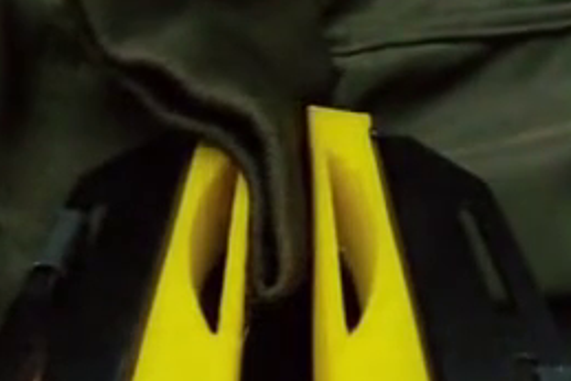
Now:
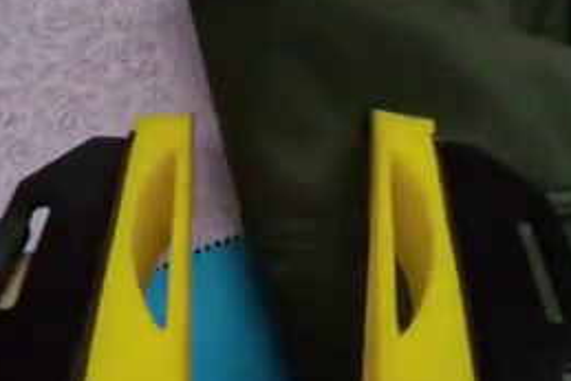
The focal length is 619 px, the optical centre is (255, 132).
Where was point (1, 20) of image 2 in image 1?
out of view
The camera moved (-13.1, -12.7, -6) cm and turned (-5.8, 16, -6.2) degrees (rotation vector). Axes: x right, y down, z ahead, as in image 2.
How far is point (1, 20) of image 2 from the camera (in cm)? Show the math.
Match in image 1: out of view, so can't triangulate
Depth by eye ≈ 20.3 cm
